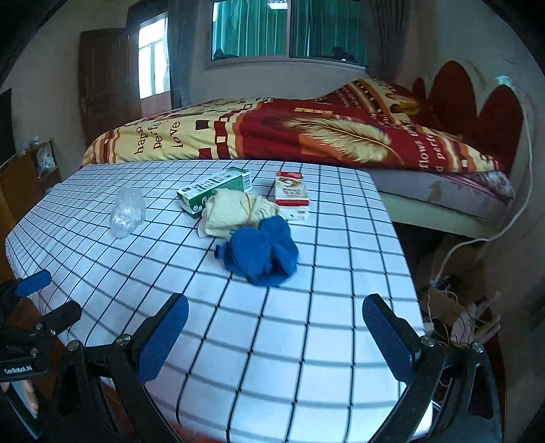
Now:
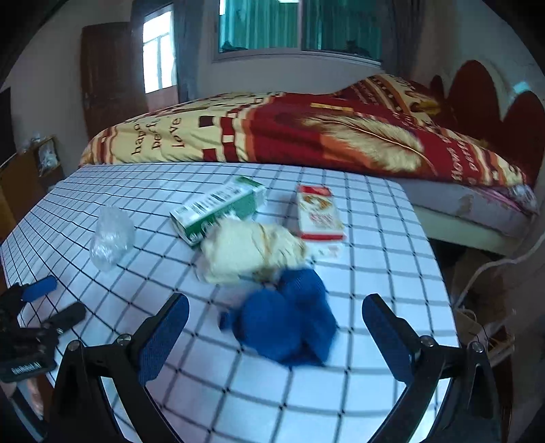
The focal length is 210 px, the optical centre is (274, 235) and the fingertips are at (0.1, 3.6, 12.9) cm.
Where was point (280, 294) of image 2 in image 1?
[257, 230]
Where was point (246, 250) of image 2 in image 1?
[235, 208]
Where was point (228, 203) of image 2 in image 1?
[222, 184]
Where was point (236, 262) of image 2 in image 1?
[228, 217]
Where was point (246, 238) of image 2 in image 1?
[235, 199]
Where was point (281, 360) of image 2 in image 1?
[259, 278]
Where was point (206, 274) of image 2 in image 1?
[206, 227]
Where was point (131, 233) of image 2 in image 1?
[143, 210]
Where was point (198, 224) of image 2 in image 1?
[199, 198]
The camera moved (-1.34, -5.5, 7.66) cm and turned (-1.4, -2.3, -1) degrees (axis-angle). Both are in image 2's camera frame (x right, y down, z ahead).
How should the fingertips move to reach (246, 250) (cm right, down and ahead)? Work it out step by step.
Same point in image 1: (235, 208)
Lens distortion: small
Corrected for the turn = (235, 208) rotated by (1.4, 2.3, 1) degrees = (244, 202)
Parallax in y = 202 - 250 = -48 px
Pixels from centre = 202 - 235 = -33 px
Depth = (focal length * move down - pixels from centre * move ahead) / parallax = (210 * (-5.5) - (-33) * 7.66) / (-48) = (-1155 - (-252.78)) / (-48) = -902.22 / (-48) = 18.8 cm
Right of the camera = (x - centre x) * depth / focal length = (246 - 274) * 18.8 / 210 = -2.5 cm
Down from the camera = (y - centre y) * depth / focal length = (250 - 235) * 18.8 / 210 = 1.3 cm
From the fingertips = (right, down, depth) - fingertips = (-2.5, 1.3, 18.8) - (0.1, 3.6, 12.9) = (-2.6, -2.3, 5.9) cm
If I closed now, would that point be between the fingertips? no
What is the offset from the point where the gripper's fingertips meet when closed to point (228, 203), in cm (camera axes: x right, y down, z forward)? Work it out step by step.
Same point in image 1: (222, 184)
Lens distortion: too large to triangulate
Depth by eye ≈ 26.1 cm
Right of the camera ≈ -5.9 cm
Down from the camera ≈ -4.0 cm
From the fingertips = (right, down, depth) - fingertips = (-5.9, -4.0, 26.1) - (0.1, 3.6, 12.9) = (-6.0, -7.6, 13.2) cm
If I closed now, would that point be between the fingertips? no
